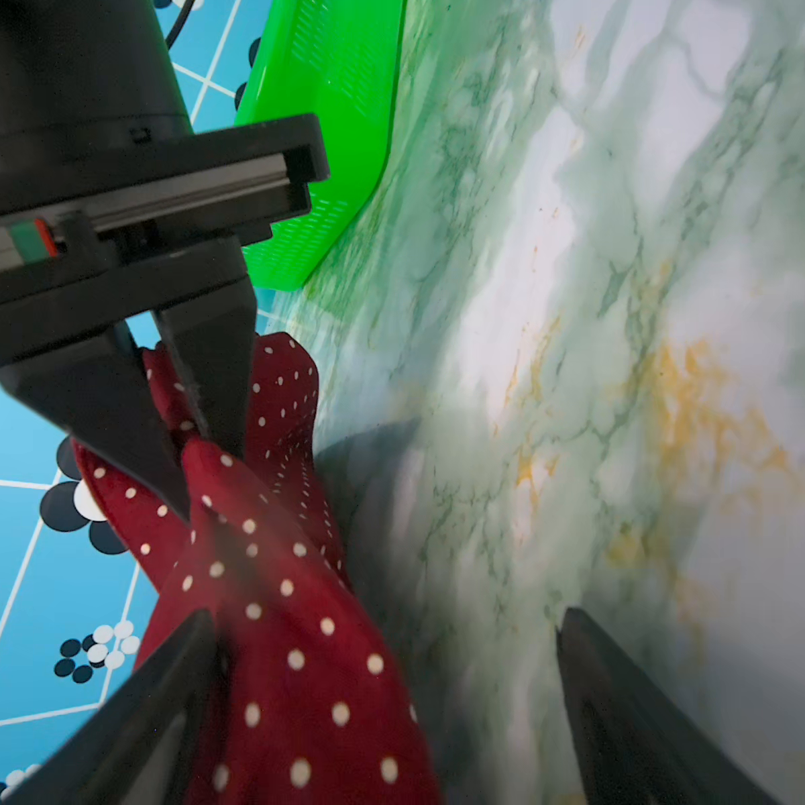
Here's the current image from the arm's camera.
the bright green perforated plastic basket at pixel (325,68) vertical displacement from end effector boresight, wrist camera (m; count down as positive) = -0.125
the bright green perforated plastic basket left-right offset from the fingertips (m; count right as positive) = -0.032
measured fingertip distance to the dotted fabric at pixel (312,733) (m) = 0.021
the bright green perforated plastic basket distance along gripper axis (m) = 0.281
